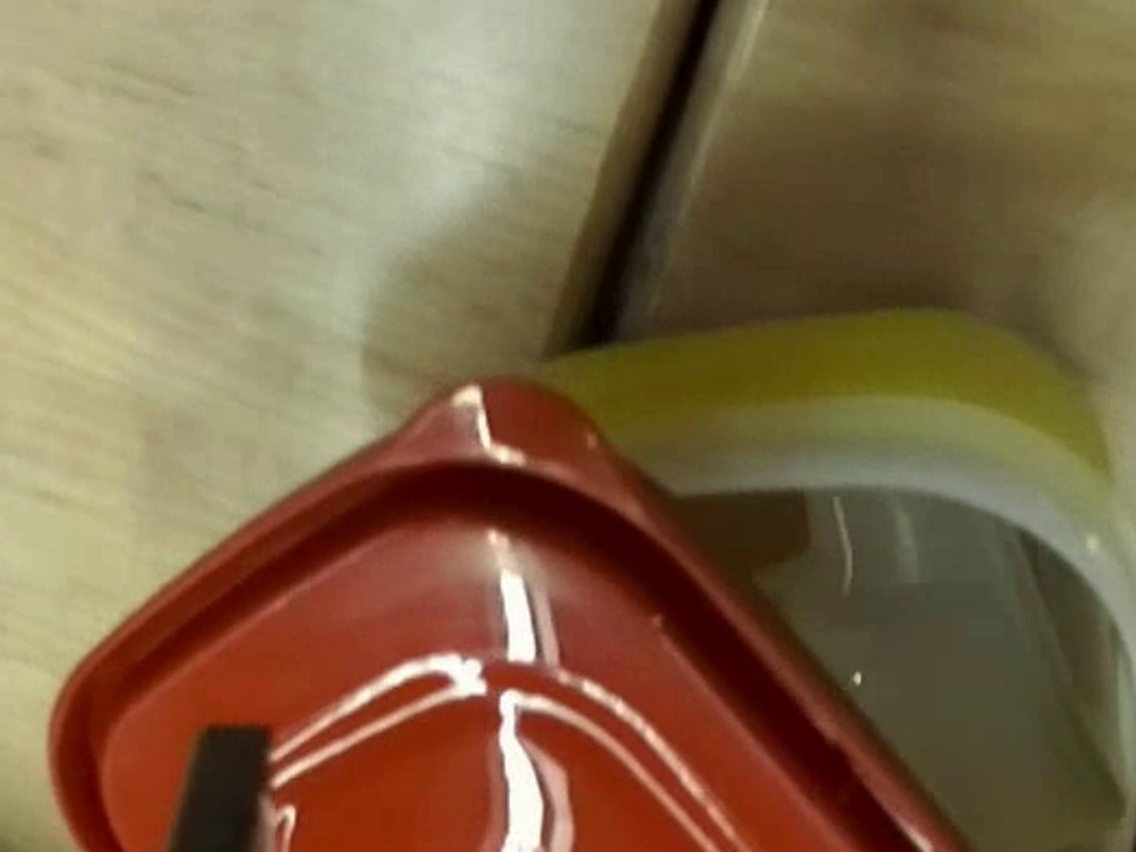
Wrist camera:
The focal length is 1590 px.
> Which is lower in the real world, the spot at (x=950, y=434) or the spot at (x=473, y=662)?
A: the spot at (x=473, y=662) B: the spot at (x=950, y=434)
B: the spot at (x=950, y=434)
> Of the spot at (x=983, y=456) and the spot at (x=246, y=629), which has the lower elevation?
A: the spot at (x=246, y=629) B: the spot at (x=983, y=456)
B: the spot at (x=983, y=456)
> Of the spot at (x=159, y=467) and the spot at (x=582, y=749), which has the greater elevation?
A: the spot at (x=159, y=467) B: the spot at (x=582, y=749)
B: the spot at (x=582, y=749)
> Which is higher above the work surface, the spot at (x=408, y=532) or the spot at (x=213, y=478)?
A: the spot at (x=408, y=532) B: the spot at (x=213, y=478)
A: the spot at (x=408, y=532)
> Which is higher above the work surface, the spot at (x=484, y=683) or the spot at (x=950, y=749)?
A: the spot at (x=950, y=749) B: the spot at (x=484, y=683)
B: the spot at (x=484, y=683)
